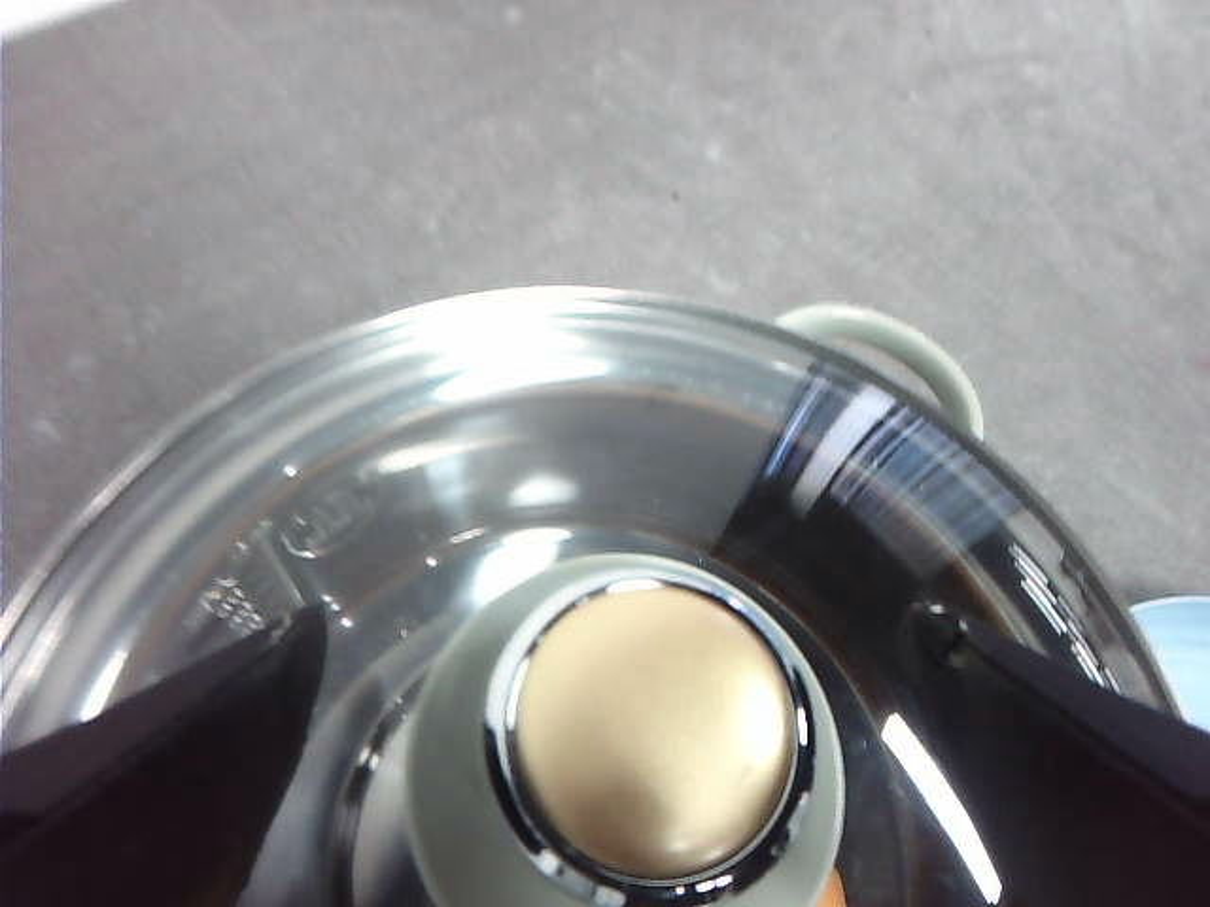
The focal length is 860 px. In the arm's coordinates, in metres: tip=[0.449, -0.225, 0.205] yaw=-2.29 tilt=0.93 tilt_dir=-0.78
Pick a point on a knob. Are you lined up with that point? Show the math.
Knob: pixel (653, 728)
Spot straight below the gripper: (618, 627)
Error right in the picture ≈ 0.005 m
Error up in the picture ≈ -0.017 m
Picture right, in the arm's axes = (cos(yaw), sin(yaw)) = (cos(-2.29), sin(-2.29)) = (-0.659, -0.752)
Picture up, in the arm's axes = (-sin(yaw), cos(yaw)) = (0.752, -0.659)
Move = error right × picture right + error up × picture up = 0.005 × (-0.659, -0.752) + (-0.017) × (0.752, -0.659) = (-0.016, 0.007) m
Target = tip + move = (0.449, -0.225) + (-0.016, 0.007) = (0.433, -0.218) m
Distance to move = √((-0.016)² + 0.007²) = 0.017 m
Lined up (within 0.02 m)? 0.017 < 0.02, so yes
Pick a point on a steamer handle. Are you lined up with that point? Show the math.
Steamer handle: pixel (889, 350)
Spot straight below the gripper: (618, 627)
Error right in the picture ≈ 0.085 m
Error up in the picture ≈ 0.113 m
Picture right, in the arm's axes = (cos(yaw), sin(yaw)) = (cos(-2.29), sin(-2.29)) = (-0.659, -0.752)
Picture up, in the arm's axes = (-sin(yaw), cos(yaw)) = (0.752, -0.659)
Move = error right × picture right + error up × picture up = 0.085 × (-0.659, -0.752) + 0.113 × (0.752, -0.659) = (0.029, -0.138) m
Target = tip + move = (0.449, -0.225) + (0.029, -0.138) = (0.478, -0.363) m
Distance to move = √(0.029² + (-0.138)²) = 0.141 m
Lined up (within 0.02 m)? 0.141 ≥ 0.02, so no
